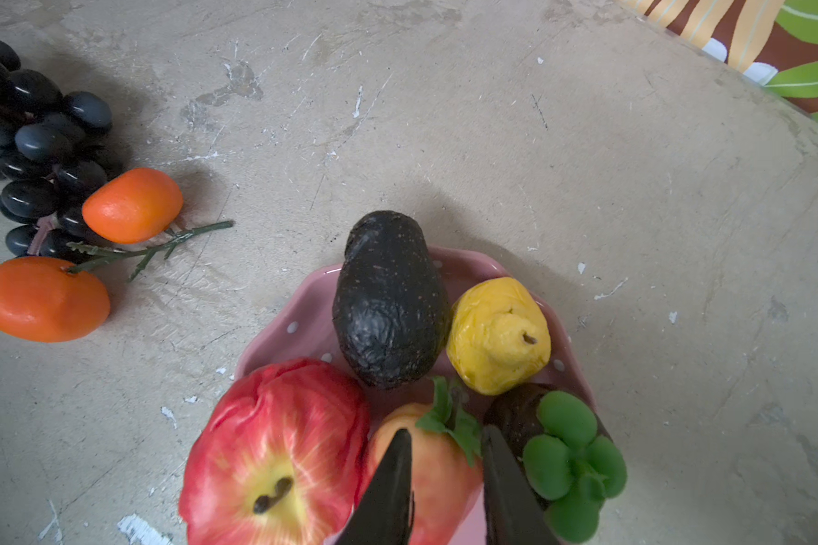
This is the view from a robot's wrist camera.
Assuming the lens faces south, is the yellow lemon at pixel column 499, row 337 west or east of the red apple at pixel column 274, row 455?
West.
In which direction, left or right, would the red apple at pixel column 274, row 455 travel across the frame if it were taken away from the middle?
Left.
